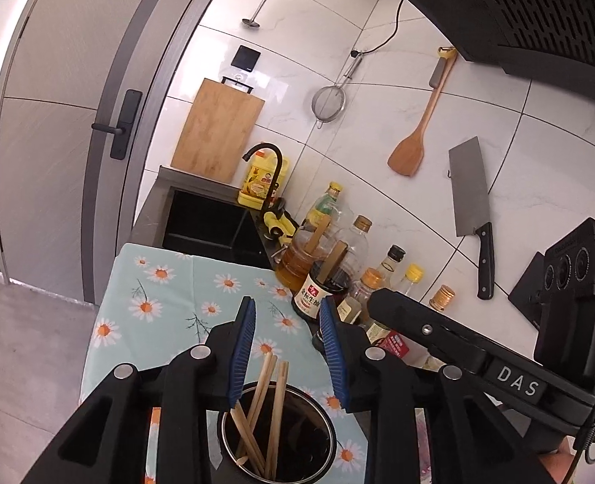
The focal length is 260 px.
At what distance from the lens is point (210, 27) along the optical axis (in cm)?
66.9

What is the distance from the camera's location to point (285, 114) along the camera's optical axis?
95.4cm

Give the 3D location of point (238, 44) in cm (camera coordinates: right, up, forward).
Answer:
(-21.2, 72.4, 73.8)

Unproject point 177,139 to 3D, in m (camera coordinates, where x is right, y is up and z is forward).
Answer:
(-0.456, 0.394, 0.869)

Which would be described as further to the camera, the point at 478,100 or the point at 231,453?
the point at 478,100

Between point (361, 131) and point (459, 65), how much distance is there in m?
0.375

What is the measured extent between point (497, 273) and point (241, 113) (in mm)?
935

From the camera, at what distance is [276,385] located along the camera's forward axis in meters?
0.210

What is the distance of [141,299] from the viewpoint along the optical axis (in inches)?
16.12

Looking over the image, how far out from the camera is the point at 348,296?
48.1 centimetres

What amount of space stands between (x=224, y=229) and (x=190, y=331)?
0.668 metres

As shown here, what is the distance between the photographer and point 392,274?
19.39 inches

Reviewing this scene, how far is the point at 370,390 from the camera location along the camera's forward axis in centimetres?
7.4

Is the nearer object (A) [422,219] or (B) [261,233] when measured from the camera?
(A) [422,219]

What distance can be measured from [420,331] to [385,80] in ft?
2.618

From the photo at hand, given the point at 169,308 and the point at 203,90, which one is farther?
the point at 203,90

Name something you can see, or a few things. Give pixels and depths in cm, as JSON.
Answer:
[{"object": "dark metal holder", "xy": [322, 461], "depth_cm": 16.3}, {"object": "cleaver", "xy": [472, 193], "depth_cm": 38.7}, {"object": "daisy tablecloth", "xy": [170, 295], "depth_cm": 45.7}]

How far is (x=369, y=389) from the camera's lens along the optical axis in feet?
0.243
